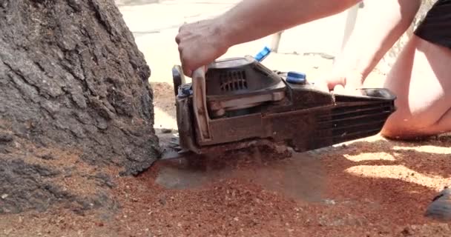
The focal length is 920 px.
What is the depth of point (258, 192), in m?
1.64
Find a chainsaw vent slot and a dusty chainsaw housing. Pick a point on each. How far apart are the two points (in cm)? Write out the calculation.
Chainsaw vent slot: pixel (233, 81), depth ~ 172.2 cm
Dusty chainsaw housing: pixel (270, 109), depth ~ 173.2 cm
Gap across the image ~ 8.8 cm
Depth gap = 173.2 - 172.2 = 1.0 cm
Straight-line distance = sqrt(gap across the image**2 + depth gap**2) = sqrt(8.8**2 + 1.0**2) = 8.9 cm
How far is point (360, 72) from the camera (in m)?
1.94
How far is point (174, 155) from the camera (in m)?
1.80
